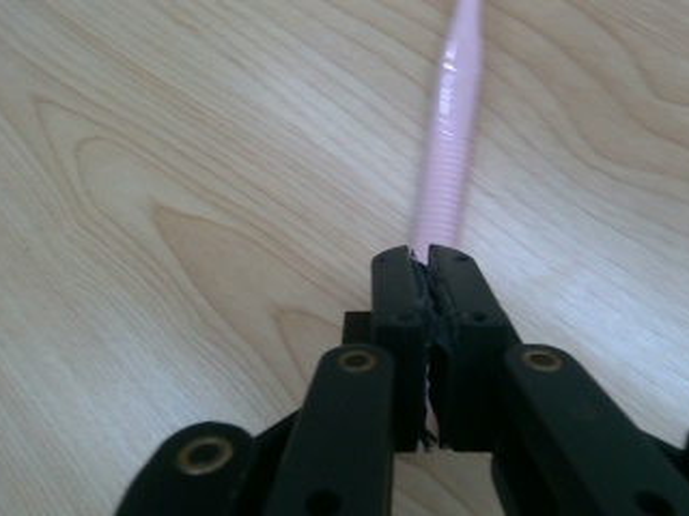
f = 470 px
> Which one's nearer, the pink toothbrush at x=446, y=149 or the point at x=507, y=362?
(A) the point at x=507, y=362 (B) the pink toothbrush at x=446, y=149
A
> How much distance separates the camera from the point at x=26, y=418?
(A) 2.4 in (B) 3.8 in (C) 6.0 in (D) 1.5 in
C
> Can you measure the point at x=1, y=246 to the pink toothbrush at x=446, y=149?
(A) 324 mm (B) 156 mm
B
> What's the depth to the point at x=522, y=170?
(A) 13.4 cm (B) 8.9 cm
A
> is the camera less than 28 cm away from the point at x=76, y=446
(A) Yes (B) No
A
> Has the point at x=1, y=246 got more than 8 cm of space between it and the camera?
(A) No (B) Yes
B
